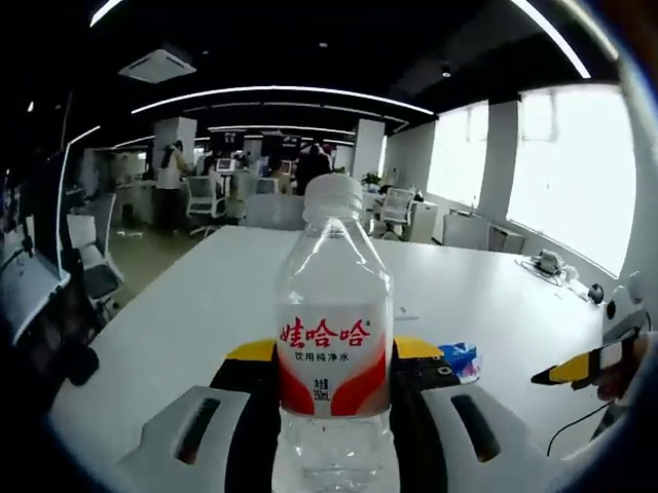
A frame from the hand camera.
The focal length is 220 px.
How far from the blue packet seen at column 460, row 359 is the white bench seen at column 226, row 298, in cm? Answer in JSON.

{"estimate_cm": 53.4}

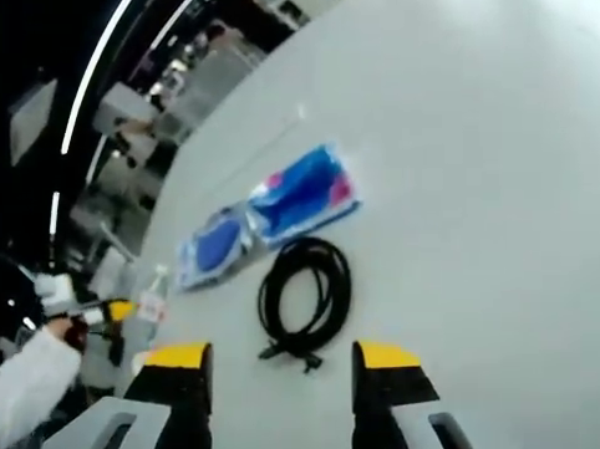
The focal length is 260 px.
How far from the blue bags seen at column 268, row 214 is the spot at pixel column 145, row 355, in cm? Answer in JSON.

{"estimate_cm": 32.2}

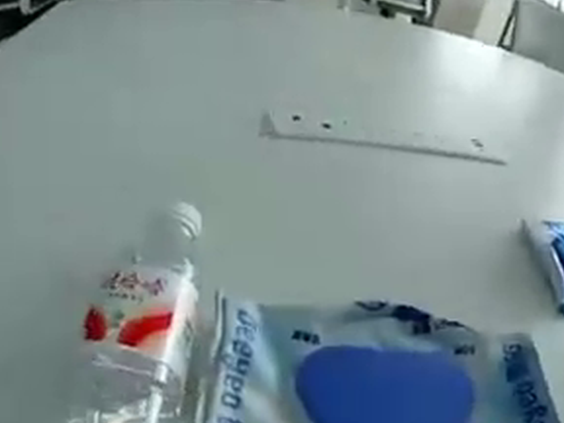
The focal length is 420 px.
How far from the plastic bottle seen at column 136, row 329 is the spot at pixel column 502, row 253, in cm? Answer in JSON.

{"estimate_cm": 30.1}

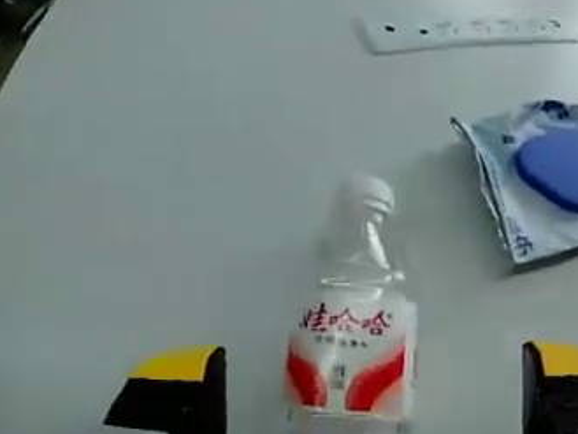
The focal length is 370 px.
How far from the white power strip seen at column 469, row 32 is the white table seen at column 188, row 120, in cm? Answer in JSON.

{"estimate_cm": 28.5}

